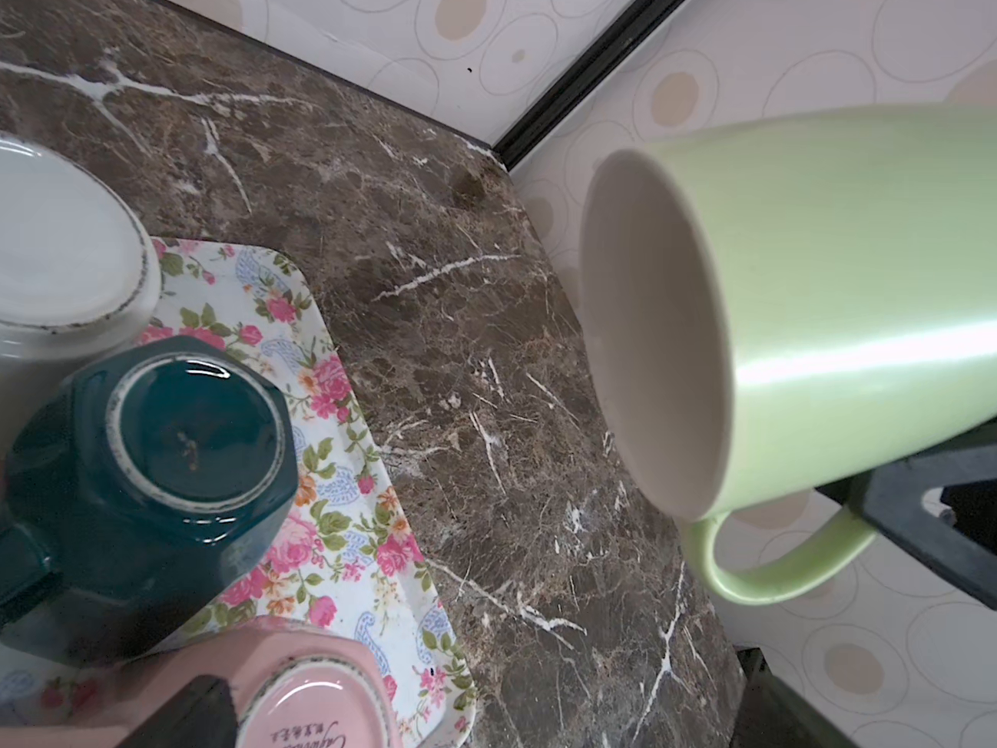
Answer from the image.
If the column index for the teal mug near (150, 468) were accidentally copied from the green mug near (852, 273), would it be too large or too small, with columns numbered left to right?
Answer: too large
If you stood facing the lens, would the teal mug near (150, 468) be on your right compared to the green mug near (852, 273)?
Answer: yes
